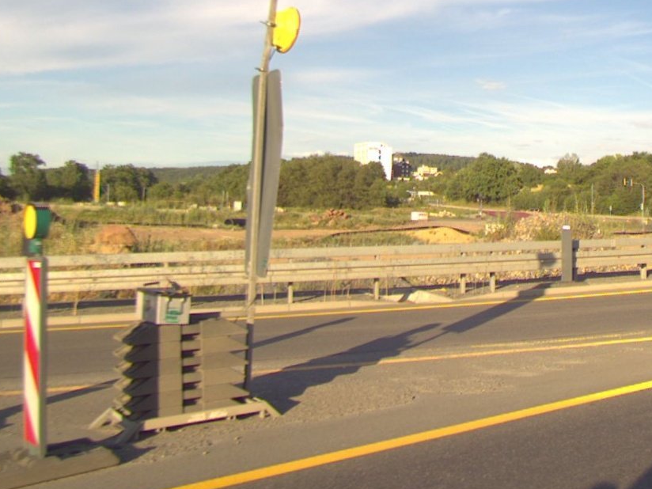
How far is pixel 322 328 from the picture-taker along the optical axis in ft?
34.4

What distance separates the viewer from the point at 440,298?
14.4m

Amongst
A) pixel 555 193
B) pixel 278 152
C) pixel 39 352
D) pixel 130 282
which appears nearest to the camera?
pixel 278 152

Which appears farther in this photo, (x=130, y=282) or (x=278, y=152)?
(x=130, y=282)

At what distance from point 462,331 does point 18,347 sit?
517cm

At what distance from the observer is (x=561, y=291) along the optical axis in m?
14.3

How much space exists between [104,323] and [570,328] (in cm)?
656

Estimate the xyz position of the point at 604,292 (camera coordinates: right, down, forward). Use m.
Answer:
(5.13, 0.87, 13.98)

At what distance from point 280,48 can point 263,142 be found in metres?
0.72

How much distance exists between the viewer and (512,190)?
22.6 metres

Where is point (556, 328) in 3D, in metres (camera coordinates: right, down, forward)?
(2.99, 1.06, 9.89)

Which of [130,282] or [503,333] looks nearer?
[503,333]

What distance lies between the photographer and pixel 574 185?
70.6ft

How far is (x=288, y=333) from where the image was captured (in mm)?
10091

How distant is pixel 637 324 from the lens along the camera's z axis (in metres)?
9.81

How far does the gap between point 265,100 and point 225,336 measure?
4584 mm

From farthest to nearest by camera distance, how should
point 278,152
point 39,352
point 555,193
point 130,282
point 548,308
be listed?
point 555,193
point 130,282
point 548,308
point 39,352
point 278,152

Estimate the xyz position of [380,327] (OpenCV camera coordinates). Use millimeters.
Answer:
(765, 1061, 10558)

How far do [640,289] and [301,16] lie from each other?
10.6 meters

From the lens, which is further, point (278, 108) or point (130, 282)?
point (130, 282)

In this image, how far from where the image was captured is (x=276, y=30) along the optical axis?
19.6 feet

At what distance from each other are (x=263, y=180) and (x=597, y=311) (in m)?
7.12

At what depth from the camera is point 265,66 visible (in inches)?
237
